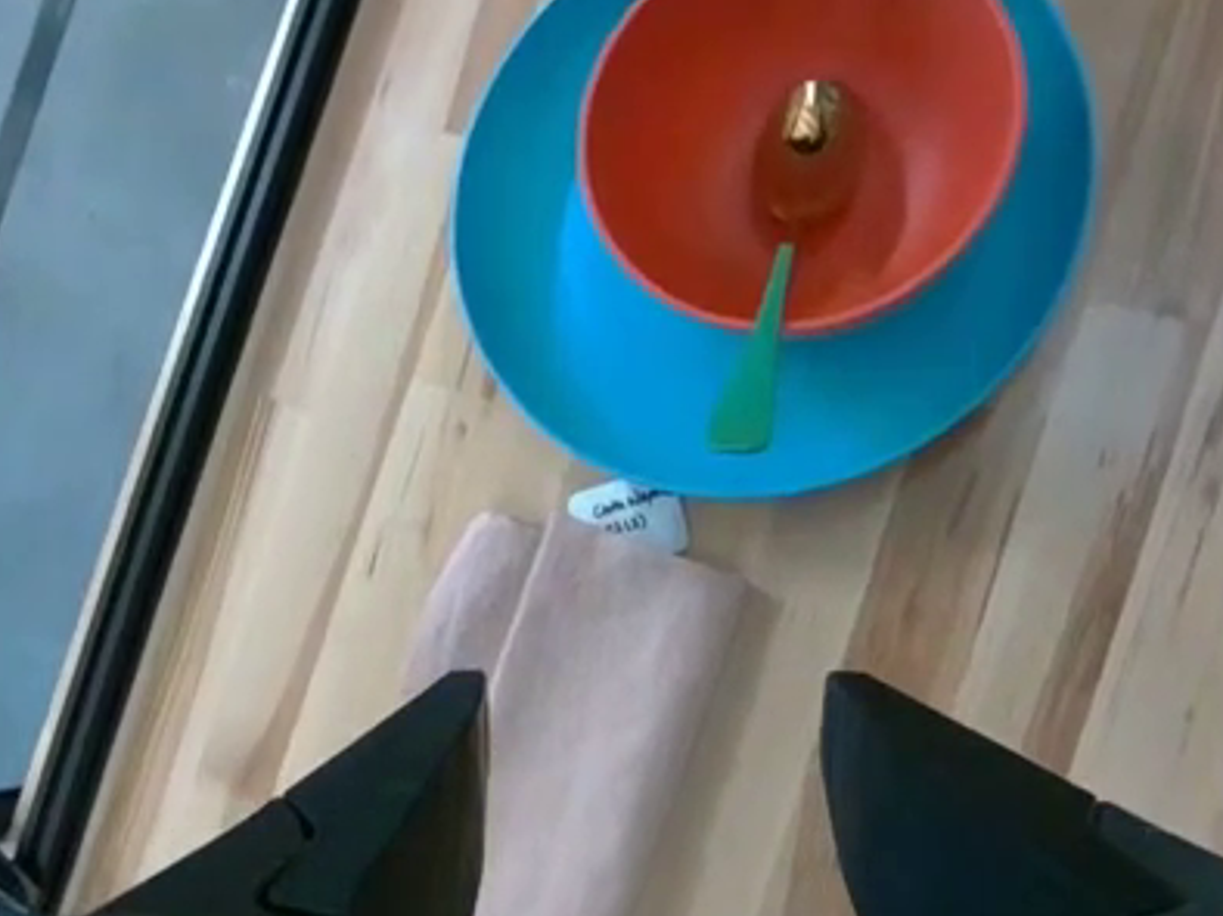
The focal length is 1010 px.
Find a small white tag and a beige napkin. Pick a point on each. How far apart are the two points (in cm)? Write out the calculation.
Small white tag: pixel (631, 510), depth ≈ 42.1 cm
Beige napkin: pixel (606, 628), depth ≈ 41.2 cm
Offset across the image ≈ 5.0 cm
Depth offset = 42.1 - 41.2 = 0.9 cm
Total distance = √(offset across the image² + depth offset²) = √(5.0² + 0.9²) = 5.1 cm
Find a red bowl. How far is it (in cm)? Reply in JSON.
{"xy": [715, 45], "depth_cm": 38.7}
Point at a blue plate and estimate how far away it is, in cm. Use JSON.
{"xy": [613, 367], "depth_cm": 42.8}
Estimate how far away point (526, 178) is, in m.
0.443
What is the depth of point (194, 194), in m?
1.646
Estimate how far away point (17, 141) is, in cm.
179.3
